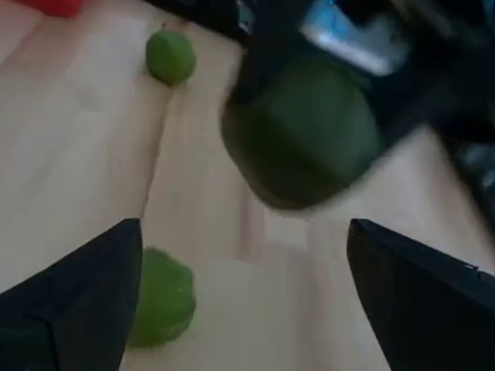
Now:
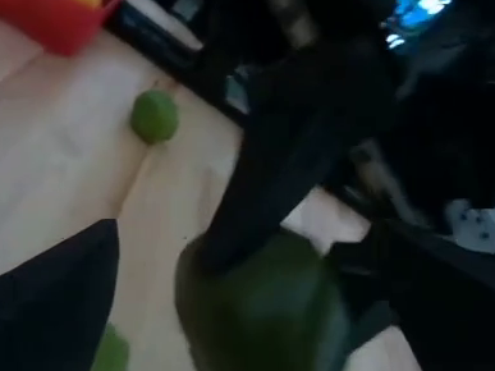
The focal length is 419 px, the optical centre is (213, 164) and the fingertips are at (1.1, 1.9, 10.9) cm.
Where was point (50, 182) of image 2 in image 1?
[81, 140]
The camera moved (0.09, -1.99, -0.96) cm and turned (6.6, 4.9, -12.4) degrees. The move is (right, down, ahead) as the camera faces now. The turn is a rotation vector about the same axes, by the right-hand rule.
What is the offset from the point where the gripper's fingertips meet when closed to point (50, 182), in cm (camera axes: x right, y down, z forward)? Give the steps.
In image 1: (81, 140)
Lens distortion: small
Without the rotation = (81, 140) rotated by (-6.6, -4.9, 12.4) degrees = (45, 155)
Disparity in y = 155 - 182 = -27 px
Pixels from centre = 155 - 164 = -9 px
Depth = (focal length * move down - pixels from centre * move ahead) / disparity = (419 * (-1.99) - (-9) * (-0.96)) / (-27) = (-833.81 - 8.64) / (-27) = -842.45 / (-27) = 31.2 cm
Right of the camera = (x - centre x) * depth / focal length = (50 - 213) * 31.2 / 419 = -12.1 cm
Down from the camera = (y - centre y) * depth / focal length = (182 - 164) * 31.2 / 419 = 1.3 cm
Offset = (right, down, depth) - fingertips = (-12.1, 1.3, 31.2) - (1.1, 1.9, 10.9) = (-13.2, -0.6, 20.3) cm
If I closed now, would that point be between the fingertips? no
